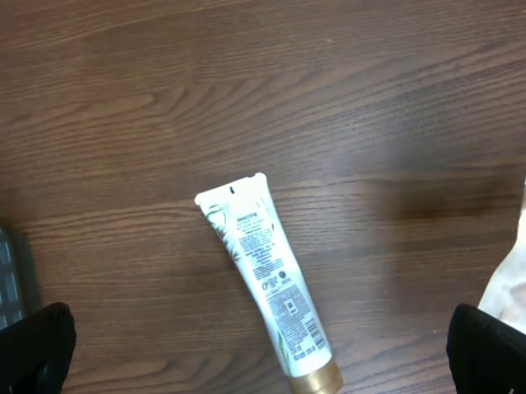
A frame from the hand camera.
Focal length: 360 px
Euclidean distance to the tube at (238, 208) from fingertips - 25.1 cm.
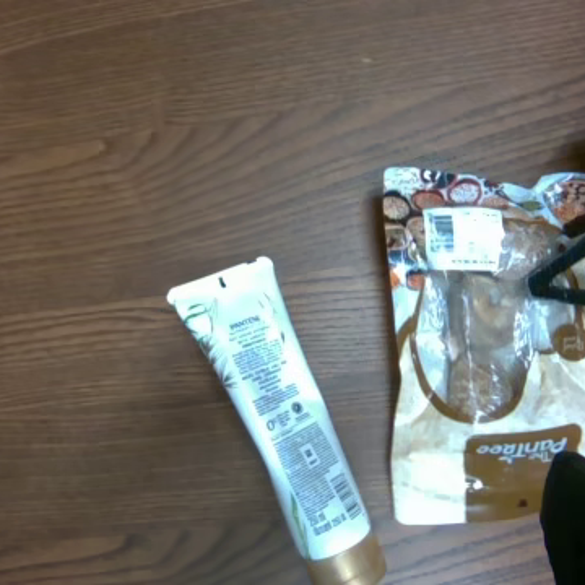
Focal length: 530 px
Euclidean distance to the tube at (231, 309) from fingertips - 25.1 cm.
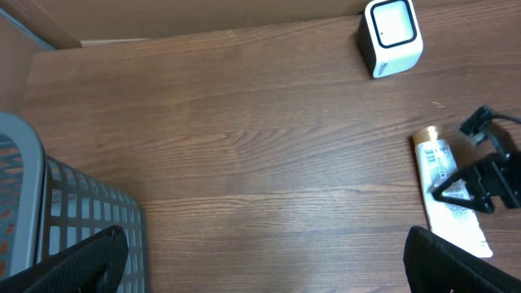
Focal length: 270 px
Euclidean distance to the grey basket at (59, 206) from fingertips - 27.3 cm.
